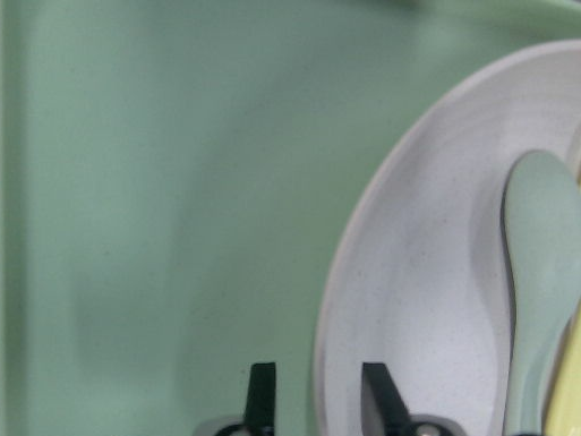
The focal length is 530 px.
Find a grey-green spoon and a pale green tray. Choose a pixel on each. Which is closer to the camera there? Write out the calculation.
Grey-green spoon: pixel (544, 206), depth ≈ 18.6 cm
Pale green tray: pixel (187, 150), depth ≈ 15.9 cm
Comparison: 15.9 < 18.6
Closer: pale green tray
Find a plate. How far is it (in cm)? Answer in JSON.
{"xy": [416, 302], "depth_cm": 19.1}
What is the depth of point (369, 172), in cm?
18.0
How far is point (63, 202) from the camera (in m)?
0.15
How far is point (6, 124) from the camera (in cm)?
14.1
